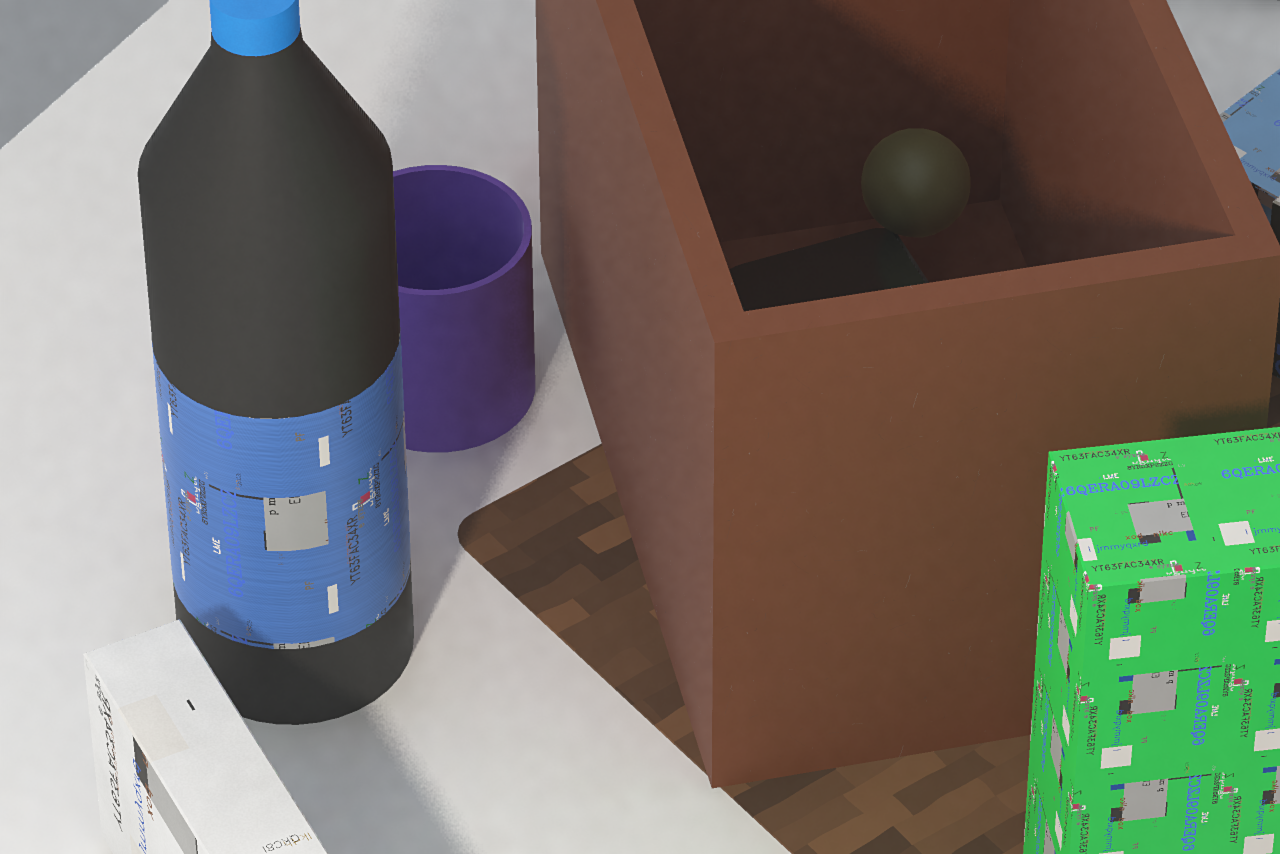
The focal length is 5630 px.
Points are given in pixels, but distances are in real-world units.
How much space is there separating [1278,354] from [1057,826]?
33.0 cm

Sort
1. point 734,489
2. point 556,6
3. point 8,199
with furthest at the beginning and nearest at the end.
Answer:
1. point 8,199
2. point 556,6
3. point 734,489

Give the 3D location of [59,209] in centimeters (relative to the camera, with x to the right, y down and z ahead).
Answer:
(-23.5, -8.8, 228.0)

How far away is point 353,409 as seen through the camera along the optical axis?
6.482 feet

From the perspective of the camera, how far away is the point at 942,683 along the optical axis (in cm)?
203.5

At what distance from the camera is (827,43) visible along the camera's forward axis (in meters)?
2.199

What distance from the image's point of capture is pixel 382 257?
1.948 metres

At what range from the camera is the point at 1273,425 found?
2.183 metres

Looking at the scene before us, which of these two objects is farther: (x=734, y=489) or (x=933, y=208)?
(x=933, y=208)

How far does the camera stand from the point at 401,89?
2.334 meters

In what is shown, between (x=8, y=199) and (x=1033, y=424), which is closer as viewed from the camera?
(x=1033, y=424)

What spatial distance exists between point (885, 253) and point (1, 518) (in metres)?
0.357

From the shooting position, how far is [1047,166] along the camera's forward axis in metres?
2.186

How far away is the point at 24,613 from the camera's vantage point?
211.4 cm

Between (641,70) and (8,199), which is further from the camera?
(8,199)

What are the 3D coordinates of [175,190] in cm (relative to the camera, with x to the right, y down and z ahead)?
(-15.8, -8.1, 191.7)

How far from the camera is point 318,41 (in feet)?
7.733

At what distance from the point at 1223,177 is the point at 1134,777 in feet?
0.714

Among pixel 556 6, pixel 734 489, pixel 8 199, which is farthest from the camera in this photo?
pixel 8 199

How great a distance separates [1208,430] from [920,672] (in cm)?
14.1

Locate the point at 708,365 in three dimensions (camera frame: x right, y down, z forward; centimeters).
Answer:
(2.3, -2.1, 191.3)

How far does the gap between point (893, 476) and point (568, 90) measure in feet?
0.813

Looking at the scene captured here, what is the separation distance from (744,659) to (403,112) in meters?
0.408
